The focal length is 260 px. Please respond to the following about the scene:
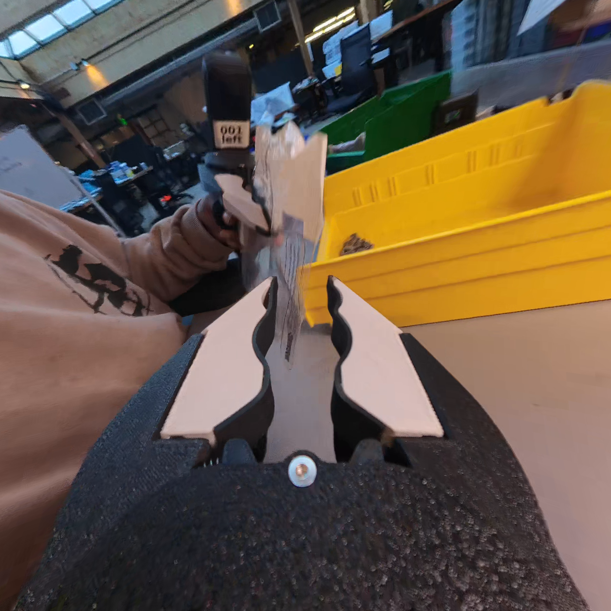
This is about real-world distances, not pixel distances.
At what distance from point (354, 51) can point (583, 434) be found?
429.8 cm

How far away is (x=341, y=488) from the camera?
0.049 m

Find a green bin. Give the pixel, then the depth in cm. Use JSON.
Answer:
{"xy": [390, 122], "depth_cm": 55.2}

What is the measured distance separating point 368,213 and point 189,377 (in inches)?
13.87

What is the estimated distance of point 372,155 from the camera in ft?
1.856

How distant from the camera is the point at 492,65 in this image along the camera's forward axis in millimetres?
4056

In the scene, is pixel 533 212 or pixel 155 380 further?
pixel 533 212

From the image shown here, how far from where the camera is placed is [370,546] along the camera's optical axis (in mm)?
42

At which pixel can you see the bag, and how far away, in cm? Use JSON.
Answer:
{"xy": [291, 198], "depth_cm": 17.2}

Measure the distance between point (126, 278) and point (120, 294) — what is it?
0.136ft

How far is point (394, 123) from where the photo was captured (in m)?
0.558

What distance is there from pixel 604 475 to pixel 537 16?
43.1 centimetres

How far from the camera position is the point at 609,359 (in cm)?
17.3

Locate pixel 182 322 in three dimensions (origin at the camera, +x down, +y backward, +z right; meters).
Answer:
(0.028, -0.409, -0.197)

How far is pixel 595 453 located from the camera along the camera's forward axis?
0.144 meters

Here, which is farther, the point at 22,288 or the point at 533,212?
the point at 22,288

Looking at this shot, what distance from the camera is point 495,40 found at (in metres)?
3.983

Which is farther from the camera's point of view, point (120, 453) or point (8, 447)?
point (8, 447)

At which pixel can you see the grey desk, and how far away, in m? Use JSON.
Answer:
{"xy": [495, 380], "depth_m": 0.190}

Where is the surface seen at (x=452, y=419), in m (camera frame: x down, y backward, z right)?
(0.029, -0.065, 0.038)
